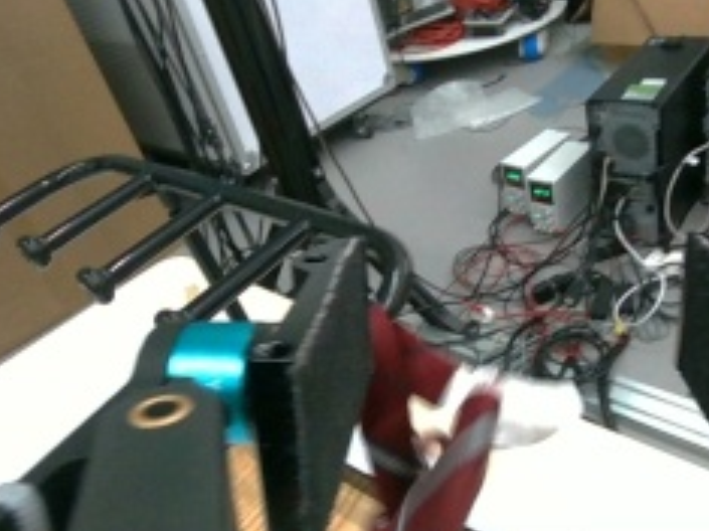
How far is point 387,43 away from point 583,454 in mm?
2517

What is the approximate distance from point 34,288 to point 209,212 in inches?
70.56

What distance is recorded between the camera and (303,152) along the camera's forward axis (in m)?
1.346

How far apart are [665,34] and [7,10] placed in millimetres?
1945

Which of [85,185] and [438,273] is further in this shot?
[85,185]

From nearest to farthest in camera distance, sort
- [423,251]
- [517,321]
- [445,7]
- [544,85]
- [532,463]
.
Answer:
[532,463] < [517,321] < [423,251] < [544,85] < [445,7]

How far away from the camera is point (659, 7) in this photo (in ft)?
6.944

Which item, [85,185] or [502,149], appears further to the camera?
[502,149]

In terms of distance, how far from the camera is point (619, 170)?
1.397 m

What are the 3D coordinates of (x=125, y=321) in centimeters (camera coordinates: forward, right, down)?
(55.7, -17.9, 4.4)

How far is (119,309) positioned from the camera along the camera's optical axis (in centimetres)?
60.4

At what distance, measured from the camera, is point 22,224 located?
178.6cm

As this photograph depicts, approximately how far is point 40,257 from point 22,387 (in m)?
0.337

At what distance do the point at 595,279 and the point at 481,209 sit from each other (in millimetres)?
510

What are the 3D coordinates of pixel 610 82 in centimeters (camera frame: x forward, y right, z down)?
(139.2, 57.1, -40.8)

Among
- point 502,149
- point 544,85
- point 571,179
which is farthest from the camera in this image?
point 544,85

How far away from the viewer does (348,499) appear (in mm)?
331

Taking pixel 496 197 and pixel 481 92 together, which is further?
pixel 481 92

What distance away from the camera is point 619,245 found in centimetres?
143.3

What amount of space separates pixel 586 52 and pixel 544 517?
2.658 meters

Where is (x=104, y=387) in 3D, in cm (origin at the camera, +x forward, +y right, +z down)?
(48.7, -17.0, 8.5)

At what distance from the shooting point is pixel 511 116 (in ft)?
7.443

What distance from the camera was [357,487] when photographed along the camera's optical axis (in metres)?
0.332
